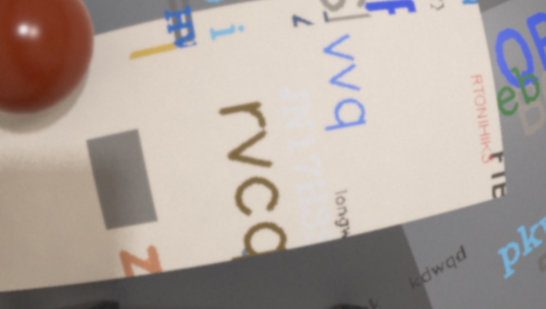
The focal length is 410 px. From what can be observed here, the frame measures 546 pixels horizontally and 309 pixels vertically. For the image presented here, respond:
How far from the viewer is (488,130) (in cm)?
10.3

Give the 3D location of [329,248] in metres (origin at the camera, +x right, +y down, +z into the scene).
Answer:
(0.017, 0.028, 0.120)

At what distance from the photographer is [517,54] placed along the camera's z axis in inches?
4.78

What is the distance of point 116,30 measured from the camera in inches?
3.62

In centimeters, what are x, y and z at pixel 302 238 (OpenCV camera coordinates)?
(0.8, 2.1, 10.1)

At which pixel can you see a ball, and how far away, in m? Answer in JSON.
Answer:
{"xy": [25, 44], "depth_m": 0.063}

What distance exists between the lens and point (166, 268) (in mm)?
98

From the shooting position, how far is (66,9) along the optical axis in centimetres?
6.9

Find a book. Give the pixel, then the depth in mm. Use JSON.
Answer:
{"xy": [182, 102], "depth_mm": 95}

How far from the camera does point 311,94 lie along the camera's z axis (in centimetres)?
9.8

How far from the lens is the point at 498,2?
4.70 inches

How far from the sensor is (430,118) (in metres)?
0.101

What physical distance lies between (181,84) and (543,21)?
12.7 cm
